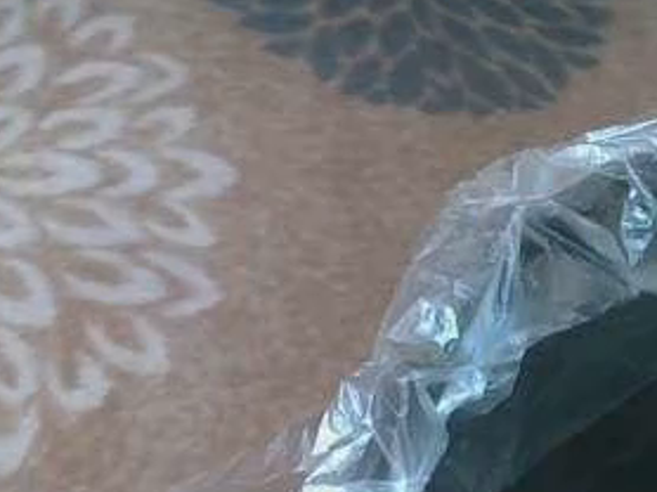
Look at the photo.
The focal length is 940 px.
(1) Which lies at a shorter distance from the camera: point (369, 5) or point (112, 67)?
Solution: point (112, 67)
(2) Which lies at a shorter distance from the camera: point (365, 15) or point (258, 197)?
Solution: point (258, 197)
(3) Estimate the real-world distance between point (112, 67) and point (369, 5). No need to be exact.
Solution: 0.22 meters
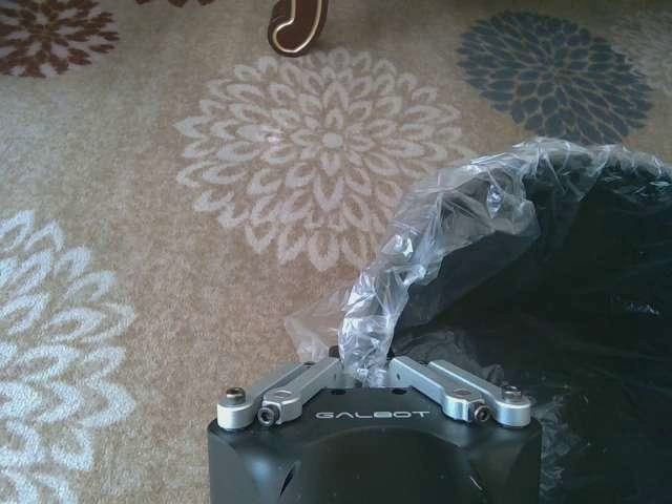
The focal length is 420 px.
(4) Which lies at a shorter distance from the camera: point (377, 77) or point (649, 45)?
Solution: point (377, 77)
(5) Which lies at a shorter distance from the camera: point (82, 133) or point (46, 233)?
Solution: point (46, 233)
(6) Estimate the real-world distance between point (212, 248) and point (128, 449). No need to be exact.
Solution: 0.24 meters
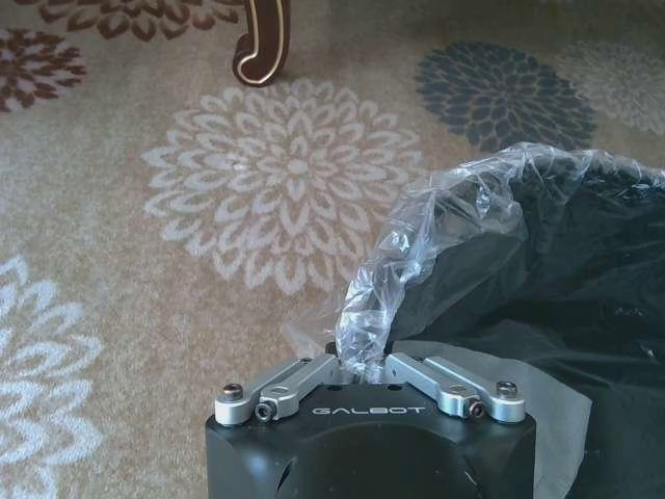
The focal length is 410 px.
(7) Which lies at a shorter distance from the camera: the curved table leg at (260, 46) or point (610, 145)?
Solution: the curved table leg at (260, 46)
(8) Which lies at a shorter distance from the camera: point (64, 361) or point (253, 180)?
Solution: point (64, 361)
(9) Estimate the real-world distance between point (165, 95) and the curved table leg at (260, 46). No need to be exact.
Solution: 0.18 meters
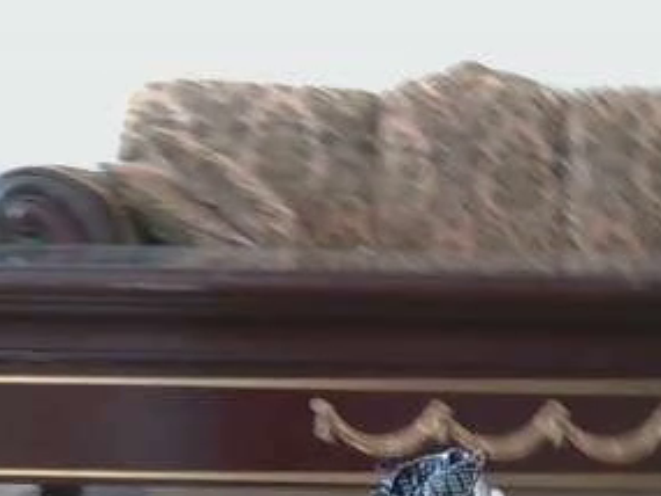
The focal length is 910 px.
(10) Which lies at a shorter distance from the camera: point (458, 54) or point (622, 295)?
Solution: point (622, 295)
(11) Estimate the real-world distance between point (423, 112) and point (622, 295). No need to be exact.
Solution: 1.87 meters
